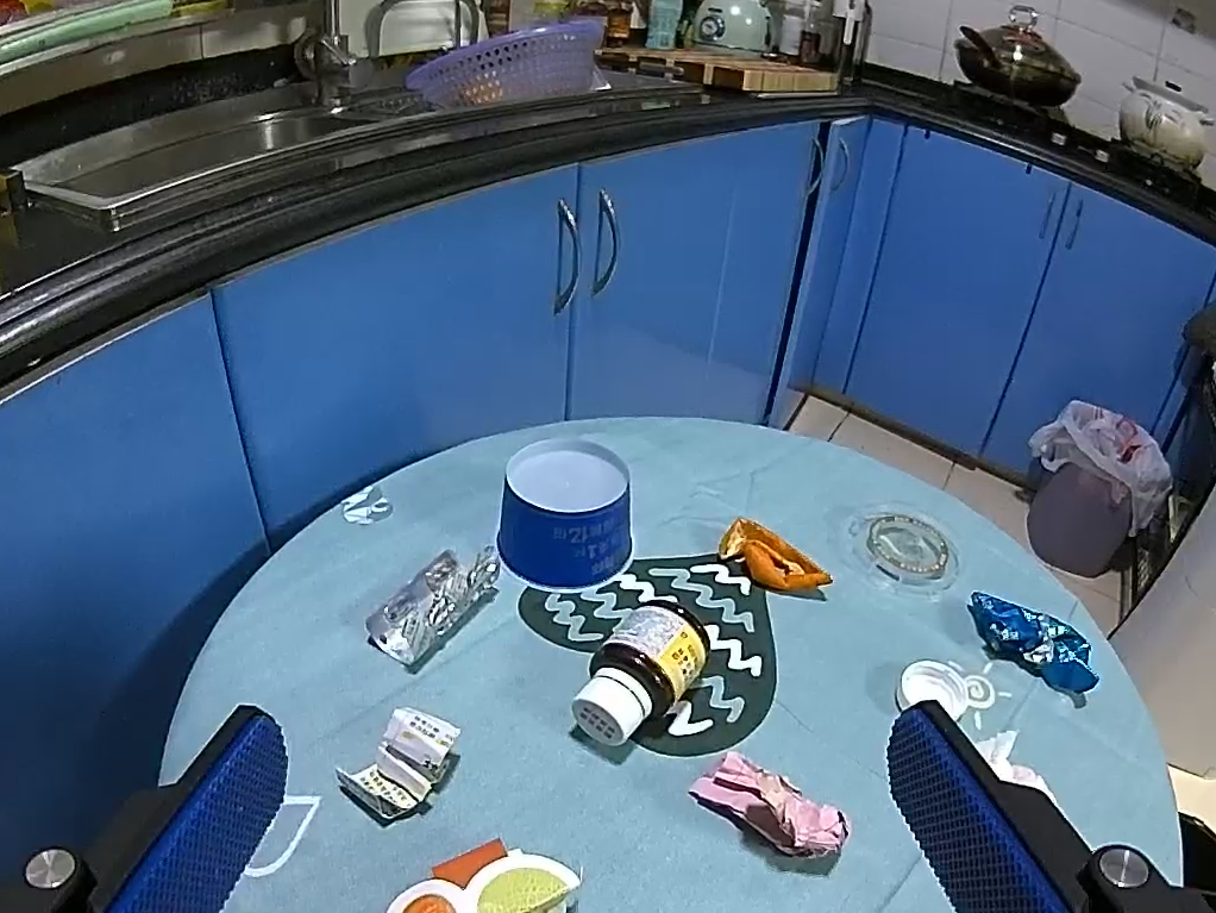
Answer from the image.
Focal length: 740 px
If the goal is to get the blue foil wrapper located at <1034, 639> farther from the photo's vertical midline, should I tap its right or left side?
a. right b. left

b.

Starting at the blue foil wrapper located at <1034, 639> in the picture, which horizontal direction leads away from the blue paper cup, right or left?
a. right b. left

a.

